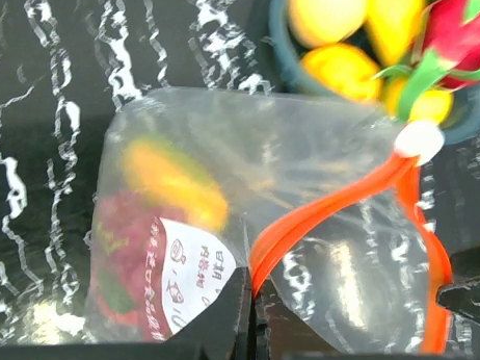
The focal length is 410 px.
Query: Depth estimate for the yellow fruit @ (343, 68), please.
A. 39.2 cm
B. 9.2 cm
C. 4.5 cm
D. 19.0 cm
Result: A
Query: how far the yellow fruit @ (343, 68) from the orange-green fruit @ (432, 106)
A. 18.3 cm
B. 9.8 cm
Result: B
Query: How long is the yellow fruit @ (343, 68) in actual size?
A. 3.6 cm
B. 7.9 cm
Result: B
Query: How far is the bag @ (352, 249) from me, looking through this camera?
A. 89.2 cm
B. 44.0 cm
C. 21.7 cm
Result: B
